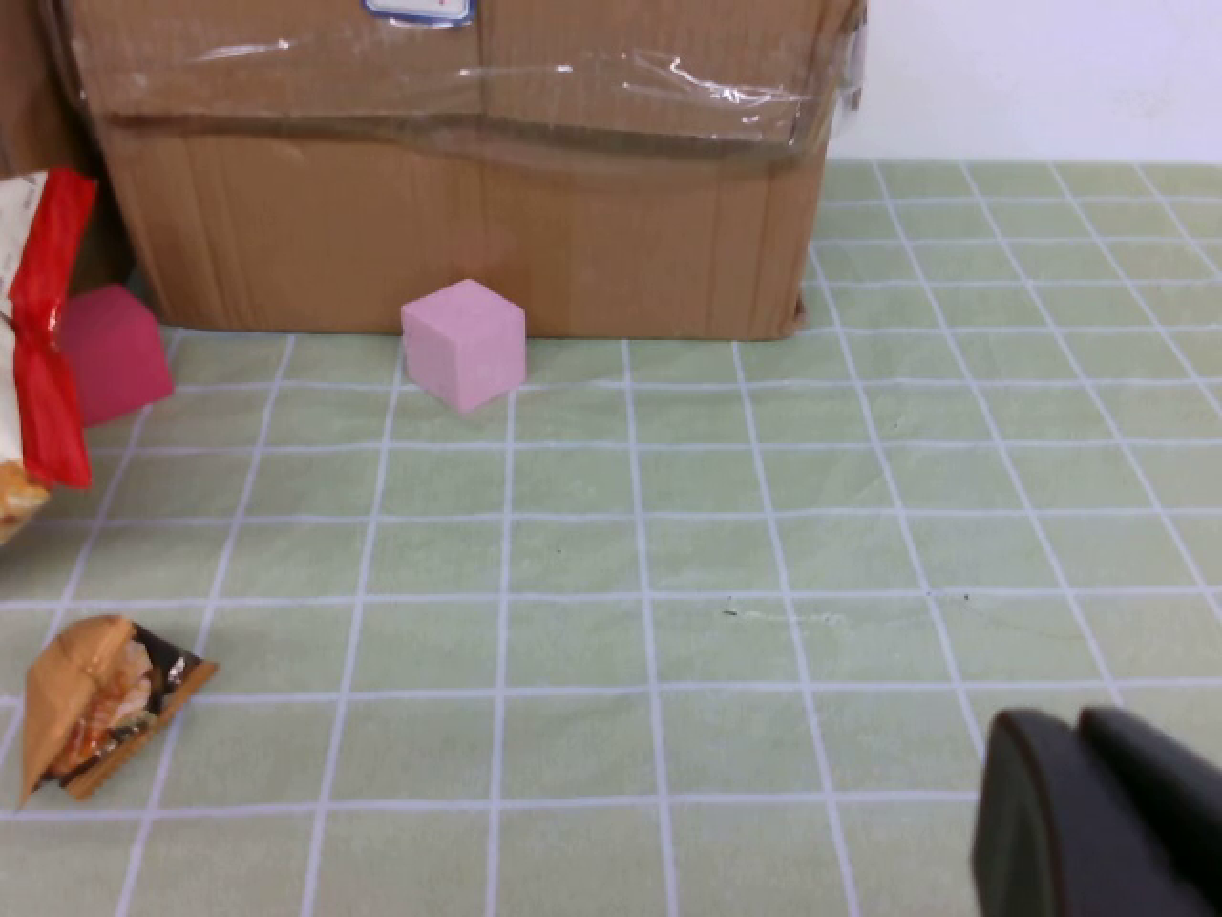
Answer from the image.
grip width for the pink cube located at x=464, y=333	4.7 cm
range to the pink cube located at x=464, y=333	40.7 cm
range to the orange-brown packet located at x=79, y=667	30.3 cm
